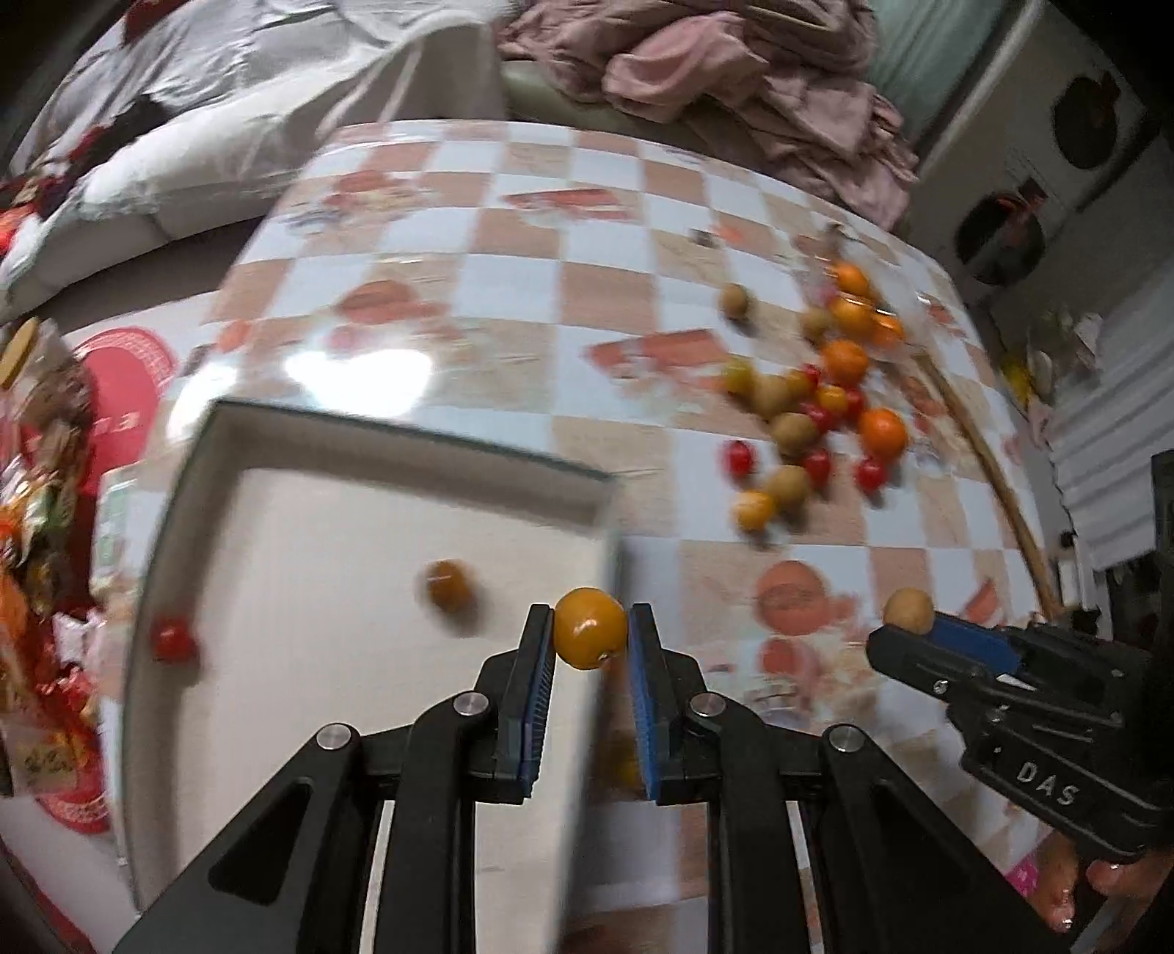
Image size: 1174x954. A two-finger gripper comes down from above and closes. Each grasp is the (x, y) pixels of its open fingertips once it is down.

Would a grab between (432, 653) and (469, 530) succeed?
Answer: Yes

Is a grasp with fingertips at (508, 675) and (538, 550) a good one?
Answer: No

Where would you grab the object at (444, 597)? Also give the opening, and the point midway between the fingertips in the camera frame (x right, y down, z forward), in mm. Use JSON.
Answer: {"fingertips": [[412, 617], [486, 563]], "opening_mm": 41, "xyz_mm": [-61, 39, 187]}

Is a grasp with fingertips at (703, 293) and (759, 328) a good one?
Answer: Yes

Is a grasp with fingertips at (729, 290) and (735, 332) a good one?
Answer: Yes

